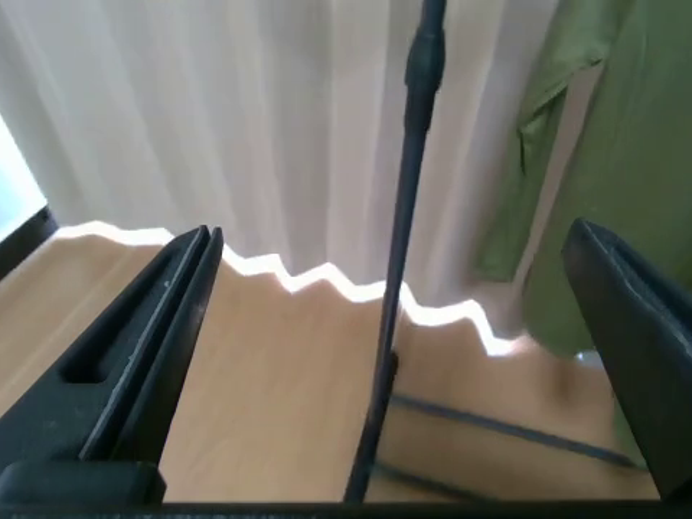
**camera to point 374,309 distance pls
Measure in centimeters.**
About 113.3 centimeters

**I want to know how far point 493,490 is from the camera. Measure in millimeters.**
About 891 millimeters

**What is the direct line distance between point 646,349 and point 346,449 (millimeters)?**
About 868 millimeters

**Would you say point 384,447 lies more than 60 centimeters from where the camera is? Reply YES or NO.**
YES

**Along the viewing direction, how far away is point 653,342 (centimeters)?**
About 11.2 centimeters

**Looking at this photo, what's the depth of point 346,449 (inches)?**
About 35.8 inches

